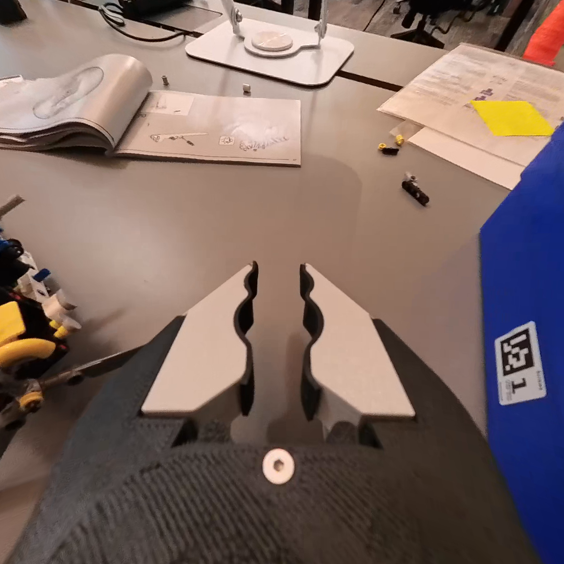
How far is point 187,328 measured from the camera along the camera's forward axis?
8.7 centimetres

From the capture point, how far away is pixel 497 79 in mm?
379

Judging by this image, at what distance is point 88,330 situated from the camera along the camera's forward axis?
0.561 feet

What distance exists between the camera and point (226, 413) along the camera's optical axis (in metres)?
0.069

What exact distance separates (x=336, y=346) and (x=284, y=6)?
2.282m

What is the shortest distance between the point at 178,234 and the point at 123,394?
17.1 cm

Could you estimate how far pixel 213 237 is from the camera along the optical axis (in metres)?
0.216

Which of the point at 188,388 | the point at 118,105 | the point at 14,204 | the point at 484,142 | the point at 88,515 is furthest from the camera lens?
the point at 484,142

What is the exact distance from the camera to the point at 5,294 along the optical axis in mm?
123

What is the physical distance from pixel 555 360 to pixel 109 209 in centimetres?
31.3

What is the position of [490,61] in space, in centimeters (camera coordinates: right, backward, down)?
(31.9, -40.9, -33.8)

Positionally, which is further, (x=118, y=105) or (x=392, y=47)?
(x=392, y=47)

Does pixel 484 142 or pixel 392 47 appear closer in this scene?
pixel 484 142

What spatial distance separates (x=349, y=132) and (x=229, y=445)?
0.335 m

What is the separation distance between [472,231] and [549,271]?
0.105 m

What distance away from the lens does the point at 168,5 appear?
1.602 ft

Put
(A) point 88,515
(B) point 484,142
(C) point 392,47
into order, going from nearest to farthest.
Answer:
1. (A) point 88,515
2. (B) point 484,142
3. (C) point 392,47

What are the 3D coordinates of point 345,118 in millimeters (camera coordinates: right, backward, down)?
(75, -316, -196)

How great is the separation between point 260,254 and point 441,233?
0.159 meters

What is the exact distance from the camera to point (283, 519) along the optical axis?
4.2 cm

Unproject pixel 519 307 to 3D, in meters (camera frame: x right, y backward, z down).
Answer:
(0.137, -0.151, 0.015)

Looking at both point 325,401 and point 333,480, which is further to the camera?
point 325,401

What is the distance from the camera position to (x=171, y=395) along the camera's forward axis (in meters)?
0.066
